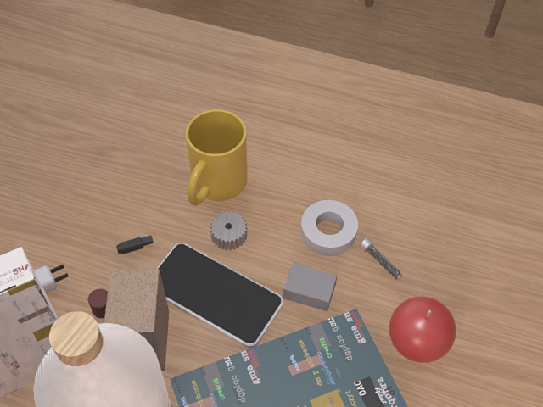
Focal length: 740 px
Estimate how far from the lens the plug @ (134, 244) is. (in mm) Reply in plain English. Depth: 842 mm.
Depth reading at the bolt @ (380, 258), in mm? Reply in plain English. I'd say 835 mm.
which one closer to camera, the box @ (140, 306) or point (459, 283)? Reply in plain English. The box @ (140, 306).
Let me know the depth of the mug @ (221, 168). (in mm) Reply in plain English. Roughly 837 mm.
